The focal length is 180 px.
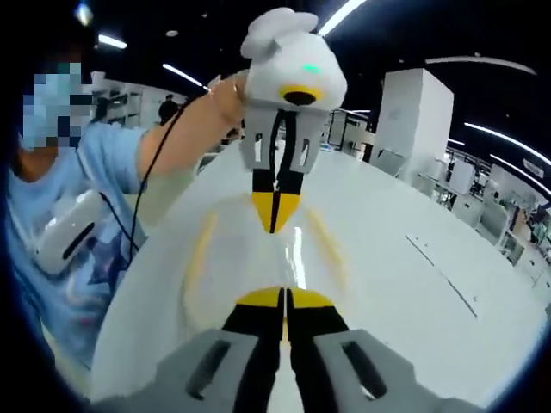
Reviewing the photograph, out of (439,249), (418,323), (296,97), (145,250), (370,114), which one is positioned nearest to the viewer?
(296,97)

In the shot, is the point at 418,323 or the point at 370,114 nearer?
the point at 418,323

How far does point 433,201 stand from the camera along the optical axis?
0.76m

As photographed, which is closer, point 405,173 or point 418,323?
point 418,323

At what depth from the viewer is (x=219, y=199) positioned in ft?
1.42

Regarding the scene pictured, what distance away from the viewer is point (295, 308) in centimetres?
8.0

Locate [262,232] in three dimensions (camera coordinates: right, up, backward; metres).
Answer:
(-0.044, -0.044, -0.330)

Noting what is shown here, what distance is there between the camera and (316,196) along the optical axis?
21.15 inches

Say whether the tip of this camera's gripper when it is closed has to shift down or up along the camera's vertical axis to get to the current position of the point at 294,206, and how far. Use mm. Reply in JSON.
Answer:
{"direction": "up", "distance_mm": 57}

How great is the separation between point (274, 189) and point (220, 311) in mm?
149

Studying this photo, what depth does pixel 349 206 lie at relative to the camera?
1.671 feet

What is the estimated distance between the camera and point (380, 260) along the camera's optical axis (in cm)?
29.5

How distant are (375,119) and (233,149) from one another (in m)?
3.33

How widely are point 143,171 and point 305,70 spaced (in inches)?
14.29

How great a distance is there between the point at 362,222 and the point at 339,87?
0.38 meters

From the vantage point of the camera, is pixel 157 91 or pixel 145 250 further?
pixel 157 91

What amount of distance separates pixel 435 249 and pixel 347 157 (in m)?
1.37

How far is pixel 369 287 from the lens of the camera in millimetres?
231

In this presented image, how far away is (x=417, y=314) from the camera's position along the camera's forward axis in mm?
178

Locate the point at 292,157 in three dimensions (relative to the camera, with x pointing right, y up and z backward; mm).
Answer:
(6, 49, -167)

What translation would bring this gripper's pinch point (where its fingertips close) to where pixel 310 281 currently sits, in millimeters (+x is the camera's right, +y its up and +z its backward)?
(23, -46, -109)

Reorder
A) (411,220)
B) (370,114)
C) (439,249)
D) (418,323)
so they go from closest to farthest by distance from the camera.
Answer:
(418,323), (439,249), (411,220), (370,114)

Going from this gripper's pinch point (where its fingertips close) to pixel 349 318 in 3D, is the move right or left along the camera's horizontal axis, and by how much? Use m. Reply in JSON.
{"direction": "right", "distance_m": 0.066}

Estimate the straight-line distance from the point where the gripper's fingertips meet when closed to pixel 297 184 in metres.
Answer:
0.09

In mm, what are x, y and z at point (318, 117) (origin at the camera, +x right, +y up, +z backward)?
(31, 87, -155)

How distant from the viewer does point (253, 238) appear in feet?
1.02

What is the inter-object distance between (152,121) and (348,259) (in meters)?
5.79
